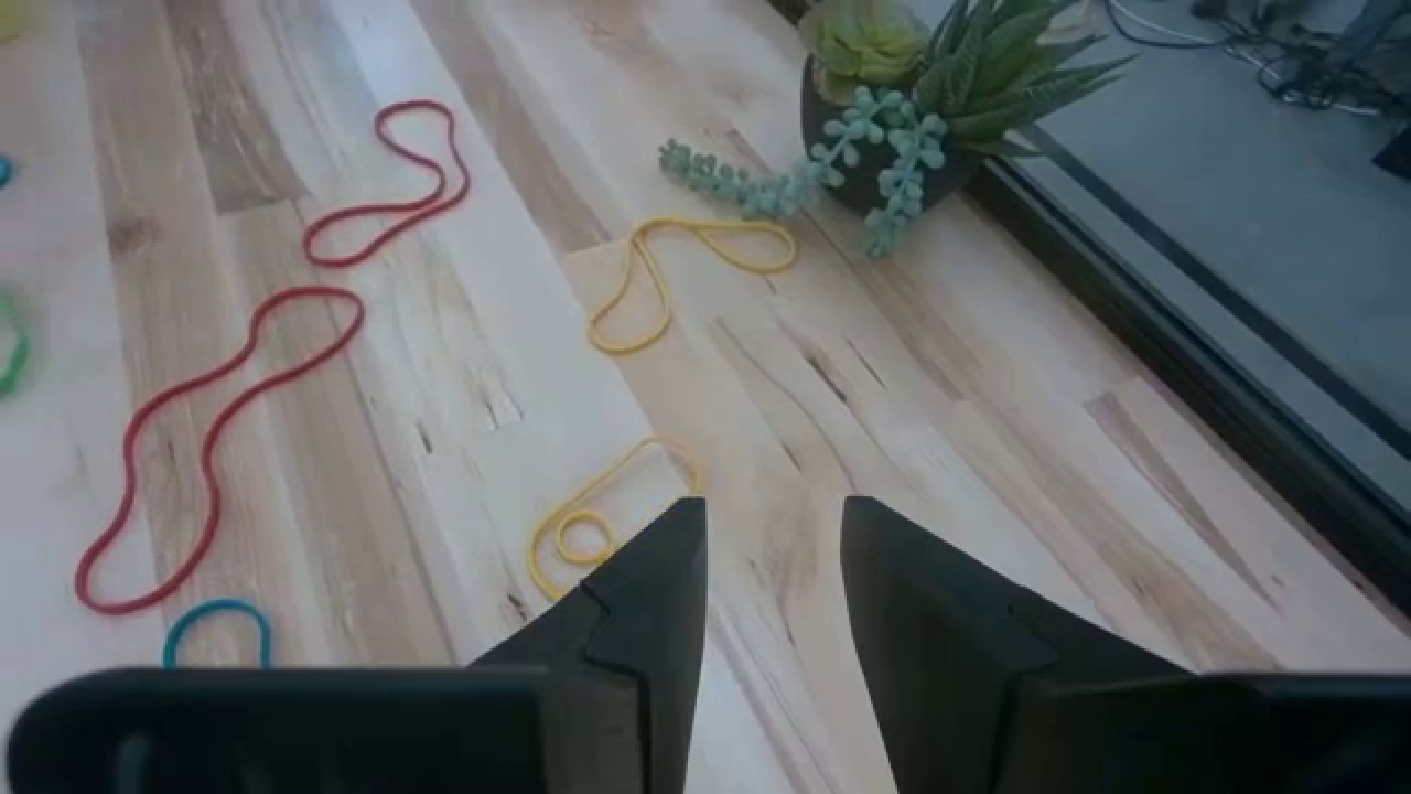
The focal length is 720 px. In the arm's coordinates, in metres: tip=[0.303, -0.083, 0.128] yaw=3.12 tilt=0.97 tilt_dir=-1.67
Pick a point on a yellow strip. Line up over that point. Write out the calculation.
Yellow strip: at (565, 514)
Going straight down, the gripper lands at: (689, 721)
Offset right in the image ≈ -0.047 m
Offset up in the image ≈ 0.070 m
Image right, in the arm's axes = (cos(yaw), sin(yaw)) = (cos(3.12), sin(3.12)) = (-1.000, 0.022)
Image up, in the arm's axes = (-sin(yaw), cos(yaw)) = (-0.022, -1.000)
Move = offset right · image right + offset up · image up = -0.047 · (-1.000, 0.022) + 0.070 · (-0.022, -1.000) = (0.045, -0.071) m
New position = tip + move = (0.303, -0.083) + (0.045, -0.071) = (0.348, -0.154) m
Distance to move = √(0.045² + (-0.071)²) = 0.084 m
Already lined up (within 0.02 m)? 0.084 ≥ 0.02, so no
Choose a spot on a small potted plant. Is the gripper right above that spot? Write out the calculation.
Small potted plant: at (918, 95)
Going straight down, the gripper lands at: (689, 721)
Offset right in the image ≈ 0.089 m
Offset up in the image ≈ 0.239 m
Image right, in the arm's axes = (cos(yaw), sin(yaw)) = (cos(3.12), sin(3.12)) = (-1.000, 0.022)
Image up, in the arm's axes = (-sin(yaw), cos(yaw)) = (-0.022, -1.000)
Move = offset right · image right + offset up · image up = 0.089 · (-1.000, 0.022) + 0.239 · (-0.022, -1.000) = (-0.094, -0.237) m
New position = tip + move = (0.303, -0.083) + (-0.094, -0.237) = (0.209, -0.320) m
Distance to move = √((-0.094)² + (-0.237)²) = 0.255 m
Lined up (within 0.02 m)? 0.255 ≥ 0.02, so no
